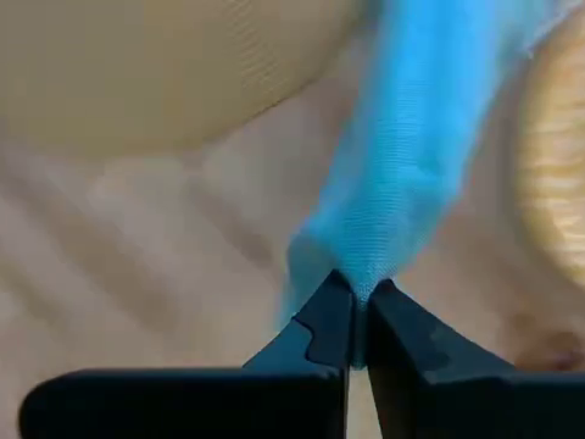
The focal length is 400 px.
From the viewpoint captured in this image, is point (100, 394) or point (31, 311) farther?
point (31, 311)

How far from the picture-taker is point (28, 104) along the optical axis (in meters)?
0.255

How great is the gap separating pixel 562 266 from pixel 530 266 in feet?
0.060

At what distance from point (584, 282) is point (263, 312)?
20.8 cm

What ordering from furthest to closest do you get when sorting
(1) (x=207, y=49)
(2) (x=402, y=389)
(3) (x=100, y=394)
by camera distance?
(1) (x=207, y=49) → (2) (x=402, y=389) → (3) (x=100, y=394)

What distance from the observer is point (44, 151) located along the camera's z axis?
25.8 cm

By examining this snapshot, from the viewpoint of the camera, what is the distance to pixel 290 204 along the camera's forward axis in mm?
254

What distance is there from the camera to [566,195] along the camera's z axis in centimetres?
23.6

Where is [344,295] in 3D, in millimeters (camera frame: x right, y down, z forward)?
(12, 17, 86)

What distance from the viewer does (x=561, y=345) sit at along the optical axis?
0.254 meters

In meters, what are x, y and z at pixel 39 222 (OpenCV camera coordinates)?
(-0.162, 0.002, 0.264)

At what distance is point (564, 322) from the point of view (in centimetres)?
25.2

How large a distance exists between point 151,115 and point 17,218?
0.111 meters

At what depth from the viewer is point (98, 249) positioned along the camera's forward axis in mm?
264

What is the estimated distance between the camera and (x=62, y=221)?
26.3 cm

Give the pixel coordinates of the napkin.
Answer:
(399, 160)

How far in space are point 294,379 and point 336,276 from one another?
64 millimetres

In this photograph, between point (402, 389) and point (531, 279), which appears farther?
point (531, 279)
